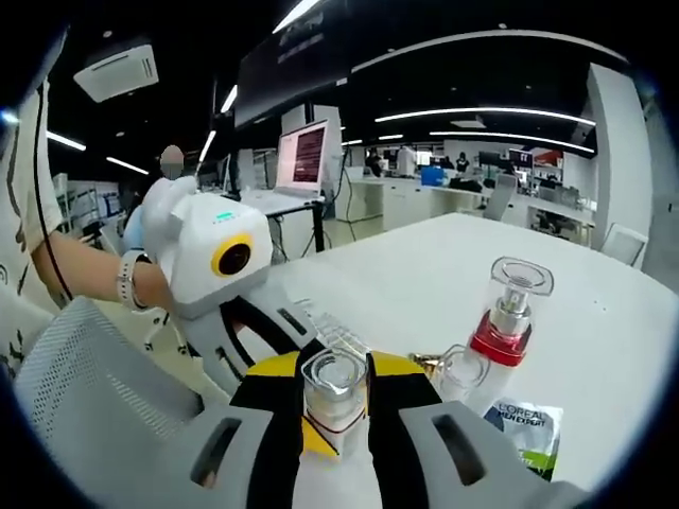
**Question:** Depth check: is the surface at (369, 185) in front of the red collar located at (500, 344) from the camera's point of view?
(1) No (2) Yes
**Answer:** (1)

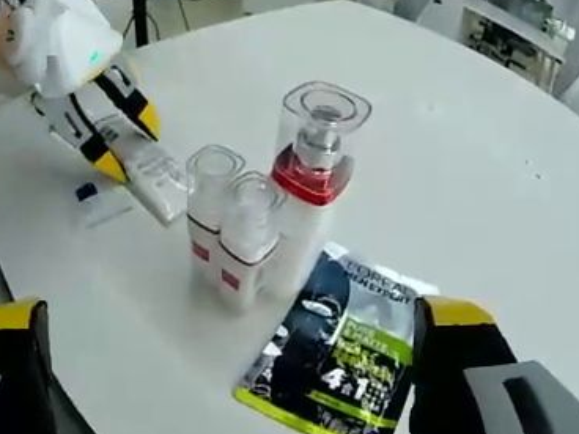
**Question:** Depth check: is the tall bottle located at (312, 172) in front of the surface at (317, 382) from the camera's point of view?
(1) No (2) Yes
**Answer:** (2)

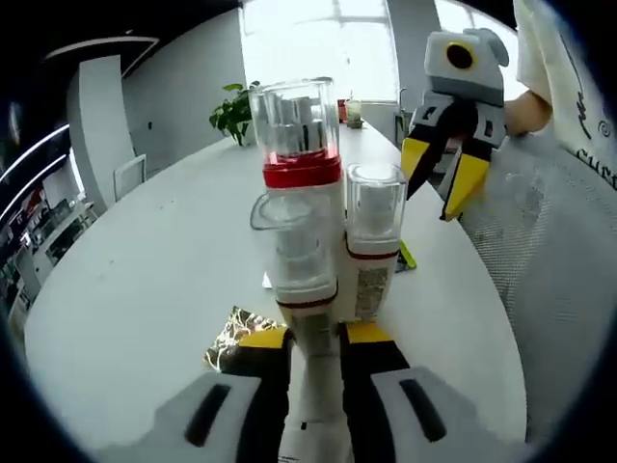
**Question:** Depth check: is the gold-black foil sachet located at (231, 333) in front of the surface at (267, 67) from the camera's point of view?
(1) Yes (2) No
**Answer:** (1)

